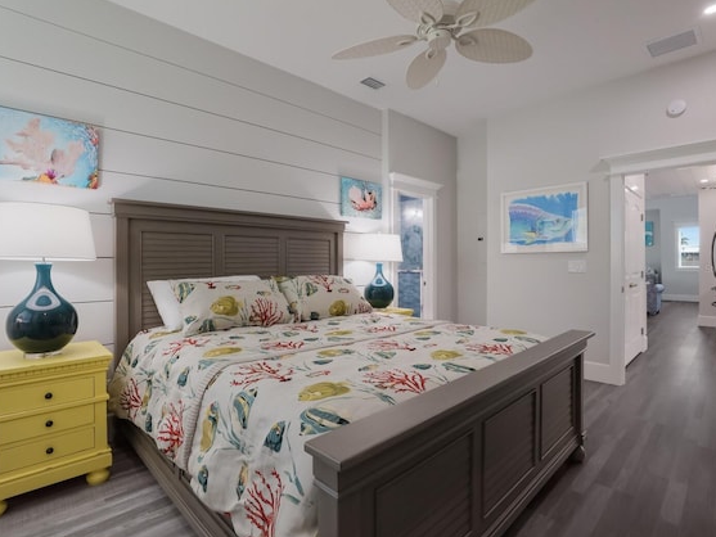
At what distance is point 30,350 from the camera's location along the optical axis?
6.06 ft

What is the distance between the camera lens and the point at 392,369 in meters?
1.53

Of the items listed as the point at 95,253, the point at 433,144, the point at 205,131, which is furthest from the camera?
the point at 433,144

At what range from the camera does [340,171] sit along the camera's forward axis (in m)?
3.86

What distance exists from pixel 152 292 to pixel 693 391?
4.39 m

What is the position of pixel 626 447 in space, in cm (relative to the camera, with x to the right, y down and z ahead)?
(162, 108, 243)

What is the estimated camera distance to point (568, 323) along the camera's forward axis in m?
4.02

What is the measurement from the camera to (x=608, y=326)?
12.3 ft

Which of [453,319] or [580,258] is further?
[453,319]

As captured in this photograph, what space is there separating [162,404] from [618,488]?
2.24 meters

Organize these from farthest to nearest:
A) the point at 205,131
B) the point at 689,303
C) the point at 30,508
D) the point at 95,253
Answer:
the point at 689,303
the point at 205,131
the point at 95,253
the point at 30,508

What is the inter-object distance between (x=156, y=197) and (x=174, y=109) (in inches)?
25.7

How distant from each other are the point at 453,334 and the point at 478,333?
166mm

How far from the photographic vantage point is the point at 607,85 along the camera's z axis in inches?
147

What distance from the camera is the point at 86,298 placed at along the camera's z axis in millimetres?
2360

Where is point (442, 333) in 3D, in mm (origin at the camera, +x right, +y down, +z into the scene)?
(488, 376, 2288)

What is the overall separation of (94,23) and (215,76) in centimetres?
80

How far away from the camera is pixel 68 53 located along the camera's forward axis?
7.56 ft

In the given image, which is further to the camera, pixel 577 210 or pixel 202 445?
pixel 577 210

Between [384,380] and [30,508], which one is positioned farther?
[30,508]

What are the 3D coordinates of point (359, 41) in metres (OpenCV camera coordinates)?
(0.01, -1.71, 2.94)

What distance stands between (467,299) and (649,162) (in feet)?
7.85

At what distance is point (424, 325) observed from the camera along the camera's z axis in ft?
8.42
